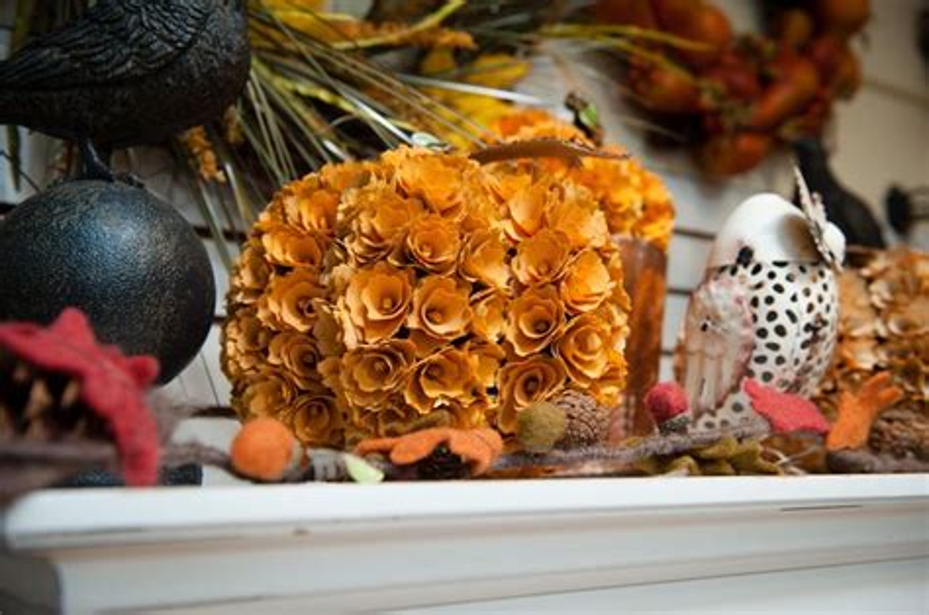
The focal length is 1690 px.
* **estimated depth of the acorn near (563, 424):** 879 millimeters
* **estimated depth of the orange decorative ball near (263, 449):** 760 millimeters
* **the white speckled bird figurine near (761, 308) z distance from camera:** 1065 millimeters
* **camera-to-orange floral arrangement near (424, 298) distance:** 905 millimeters
* **pixel (463, 251) distance from lens:** 915 millimeters
